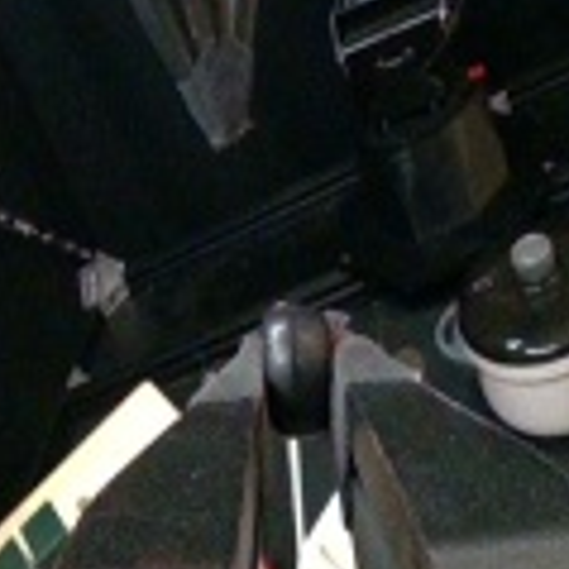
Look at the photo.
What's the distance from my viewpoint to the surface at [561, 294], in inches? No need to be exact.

19 inches

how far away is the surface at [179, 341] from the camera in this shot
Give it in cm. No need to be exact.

74 centimetres

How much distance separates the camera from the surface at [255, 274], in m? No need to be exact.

0.79 metres

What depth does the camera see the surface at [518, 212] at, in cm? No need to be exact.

64 centimetres

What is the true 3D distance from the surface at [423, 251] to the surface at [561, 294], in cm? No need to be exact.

19 centimetres

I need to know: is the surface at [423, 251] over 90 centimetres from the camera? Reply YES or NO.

NO

